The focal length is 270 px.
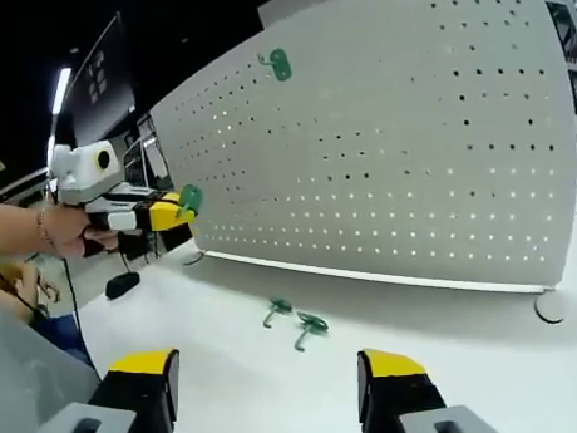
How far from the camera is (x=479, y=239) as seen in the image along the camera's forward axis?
0.254 metres

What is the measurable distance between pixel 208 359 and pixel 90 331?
30.3cm

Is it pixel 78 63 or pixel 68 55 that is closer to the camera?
pixel 68 55

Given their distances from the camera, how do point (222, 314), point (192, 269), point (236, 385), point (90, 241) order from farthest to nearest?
point (192, 269) → point (222, 314) → point (90, 241) → point (236, 385)

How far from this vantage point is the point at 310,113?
319 millimetres

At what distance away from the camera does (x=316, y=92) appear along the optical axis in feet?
0.988

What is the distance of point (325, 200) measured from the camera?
0.363 metres

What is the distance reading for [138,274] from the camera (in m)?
0.560

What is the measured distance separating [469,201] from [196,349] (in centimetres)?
38.4

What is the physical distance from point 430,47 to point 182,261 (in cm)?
64.3

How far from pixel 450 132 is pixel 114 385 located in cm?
32.1

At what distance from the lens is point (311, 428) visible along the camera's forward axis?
17.6 centimetres

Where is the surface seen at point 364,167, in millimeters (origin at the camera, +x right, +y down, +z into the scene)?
(93, -60, 311)

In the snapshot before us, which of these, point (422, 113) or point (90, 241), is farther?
point (90, 241)

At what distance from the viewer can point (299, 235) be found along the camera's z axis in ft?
1.369

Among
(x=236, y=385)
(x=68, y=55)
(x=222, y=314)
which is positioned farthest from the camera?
(x=68, y=55)

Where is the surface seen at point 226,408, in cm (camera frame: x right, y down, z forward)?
(-5.8, 19.3, 21.1)

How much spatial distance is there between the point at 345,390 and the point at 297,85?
0.349 metres

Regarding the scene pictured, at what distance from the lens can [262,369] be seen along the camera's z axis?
0.845 ft

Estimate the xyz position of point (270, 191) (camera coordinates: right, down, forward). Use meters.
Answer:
(-0.028, -0.039, 0.414)

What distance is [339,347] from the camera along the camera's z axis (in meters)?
0.265

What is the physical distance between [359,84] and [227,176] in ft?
0.909

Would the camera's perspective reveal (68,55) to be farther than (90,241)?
Yes
